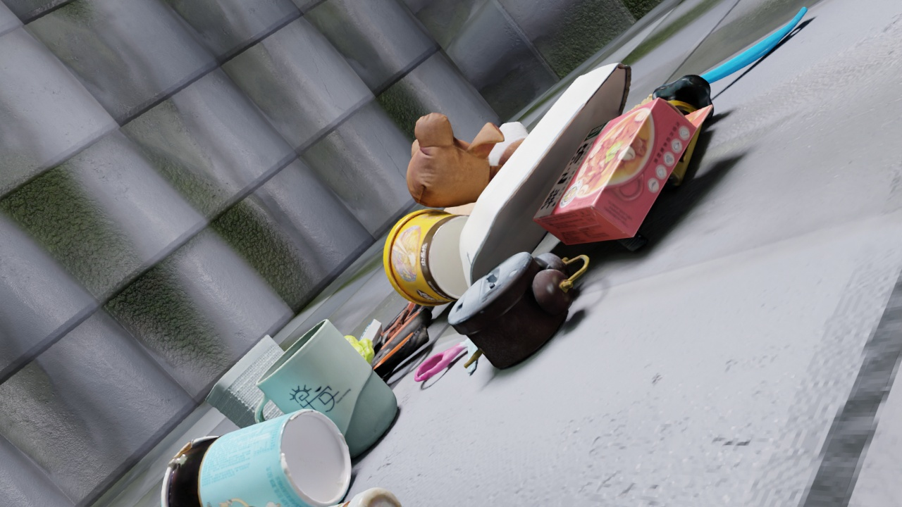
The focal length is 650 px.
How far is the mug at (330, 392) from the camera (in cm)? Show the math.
Opposite edges: (280, 357), (367, 450)
Physical size ≈ 11.5 cm
Apparent size = √((367 − 280)² + (450 − 357)²) = 127 px
Distance = focal length × physical size ÷ apparent size = 650 × 11.5 ÷ 127 = 58.9 cm
